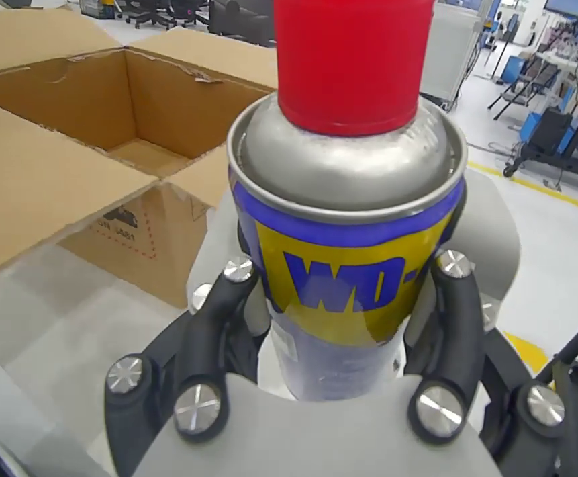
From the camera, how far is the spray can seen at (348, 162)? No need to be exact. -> Its depth is about 68 mm.
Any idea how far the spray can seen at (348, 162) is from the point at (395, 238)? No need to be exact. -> ~21 mm
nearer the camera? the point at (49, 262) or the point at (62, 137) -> The point at (62, 137).
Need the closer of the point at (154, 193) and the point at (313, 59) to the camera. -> That would be the point at (313, 59).
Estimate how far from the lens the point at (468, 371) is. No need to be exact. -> Approximately 64 mm.
